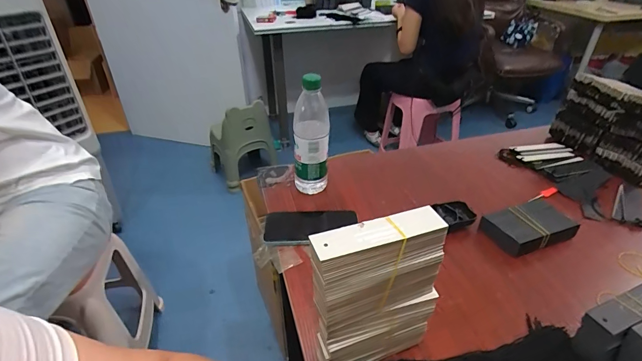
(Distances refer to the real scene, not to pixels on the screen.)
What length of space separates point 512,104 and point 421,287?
248.6 centimetres

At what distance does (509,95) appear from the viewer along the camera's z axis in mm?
2409

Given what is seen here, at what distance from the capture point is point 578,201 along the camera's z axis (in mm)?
674

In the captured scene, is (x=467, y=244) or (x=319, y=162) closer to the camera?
(x=467, y=244)

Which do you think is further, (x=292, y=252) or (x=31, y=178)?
(x=31, y=178)

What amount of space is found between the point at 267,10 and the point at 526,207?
186.3cm

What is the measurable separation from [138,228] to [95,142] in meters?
0.45

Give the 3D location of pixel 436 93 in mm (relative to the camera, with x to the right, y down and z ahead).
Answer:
(610, -457, 1877)

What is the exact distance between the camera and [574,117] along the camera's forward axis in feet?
2.65

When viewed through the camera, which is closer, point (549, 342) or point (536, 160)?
point (549, 342)

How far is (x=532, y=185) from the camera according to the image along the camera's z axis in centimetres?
75.2

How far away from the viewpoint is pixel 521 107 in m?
2.53

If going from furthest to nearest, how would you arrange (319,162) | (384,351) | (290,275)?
(319,162) → (290,275) → (384,351)

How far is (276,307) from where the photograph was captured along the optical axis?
1007 mm

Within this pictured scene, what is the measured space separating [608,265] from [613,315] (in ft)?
0.68

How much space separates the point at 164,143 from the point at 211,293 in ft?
4.15

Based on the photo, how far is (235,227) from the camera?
5.348 feet

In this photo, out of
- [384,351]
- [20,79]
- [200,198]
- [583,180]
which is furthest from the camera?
[200,198]

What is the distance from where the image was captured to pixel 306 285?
1.820 feet

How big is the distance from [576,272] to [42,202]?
988 millimetres

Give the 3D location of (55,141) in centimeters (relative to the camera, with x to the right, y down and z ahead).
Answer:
(-62.8, -9.1, 84.3)

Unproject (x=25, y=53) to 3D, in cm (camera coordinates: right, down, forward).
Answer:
(-108.2, -46.5, 130.5)

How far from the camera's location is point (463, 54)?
1.67 m
